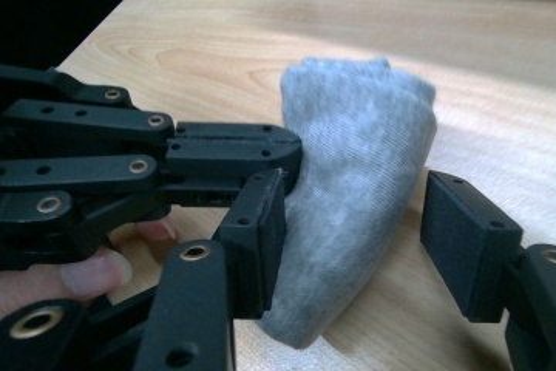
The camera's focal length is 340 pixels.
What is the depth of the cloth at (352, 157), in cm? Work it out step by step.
True size: about 6.4 cm
Opposite edges: (338, 312), (362, 63)
Size in pixels = sqrt((362 - 338)^2 + (312 - 63)^2) = 250 px
Distance from the camera = focal length * true size / size in pixels = 340 * 6.4 / 250 = 8.7 cm
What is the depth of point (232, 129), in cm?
10.9
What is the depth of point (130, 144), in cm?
11.4
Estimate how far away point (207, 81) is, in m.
0.219
